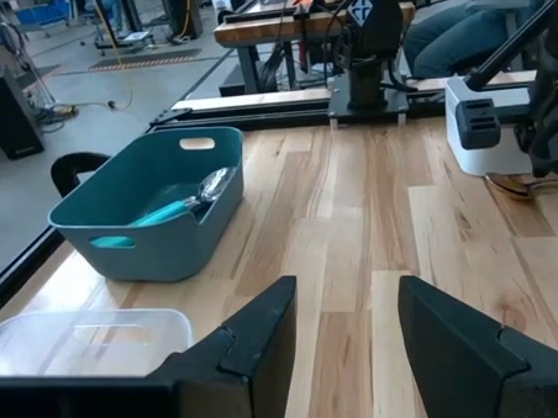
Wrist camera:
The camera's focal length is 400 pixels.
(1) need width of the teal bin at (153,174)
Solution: The teal bin at (153,174): about 217mm.
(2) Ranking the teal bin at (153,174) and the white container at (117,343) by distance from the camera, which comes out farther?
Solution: It's the teal bin.
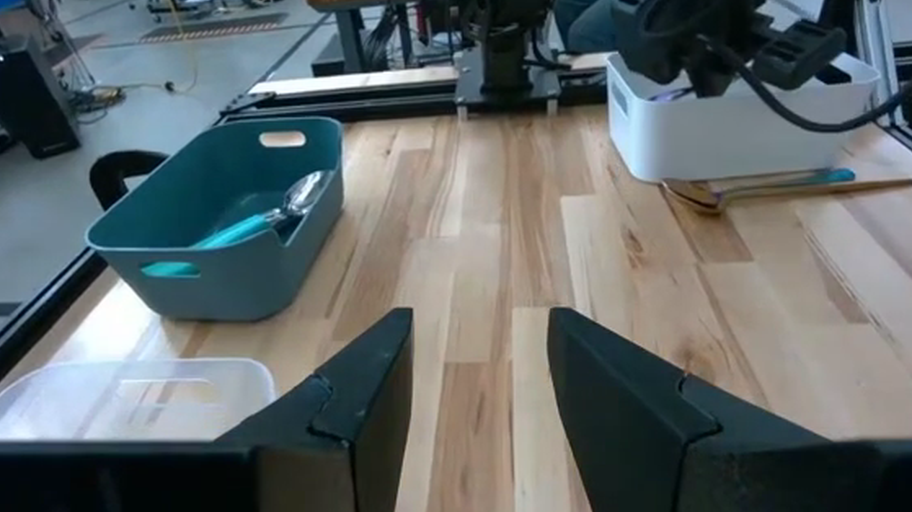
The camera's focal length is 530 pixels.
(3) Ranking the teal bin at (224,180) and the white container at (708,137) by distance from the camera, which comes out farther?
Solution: It's the teal bin.
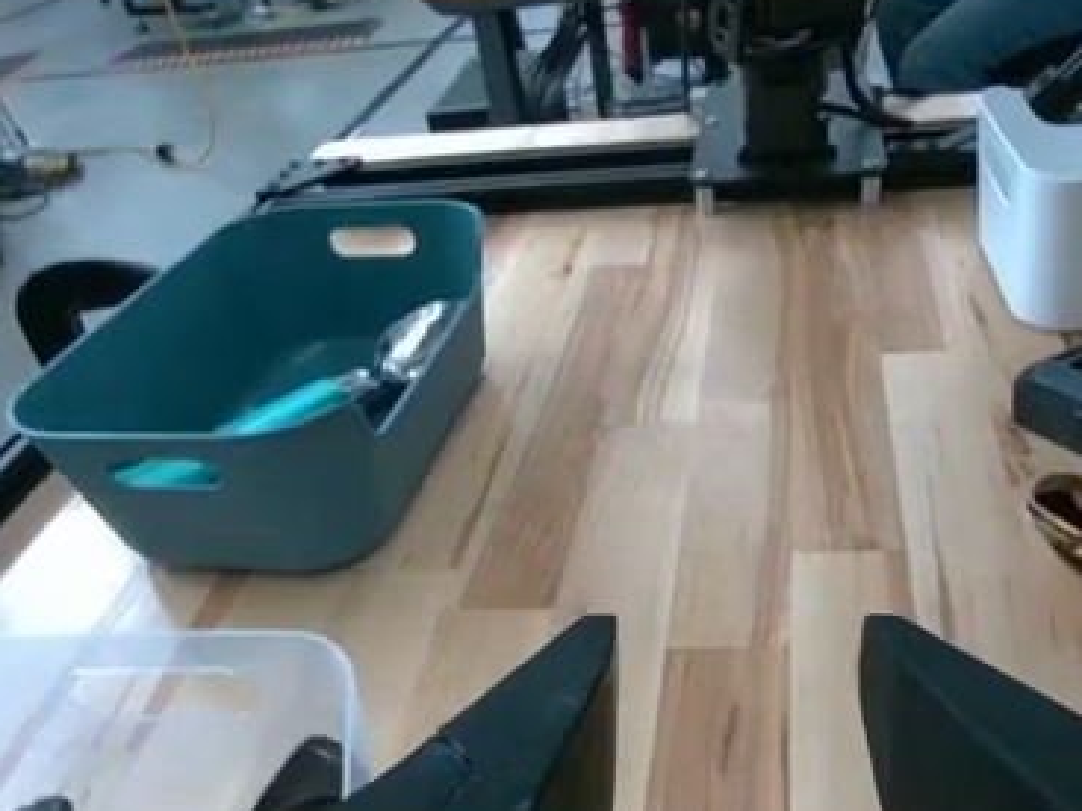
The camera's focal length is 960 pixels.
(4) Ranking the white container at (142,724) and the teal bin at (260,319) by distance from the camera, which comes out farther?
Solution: It's the teal bin.
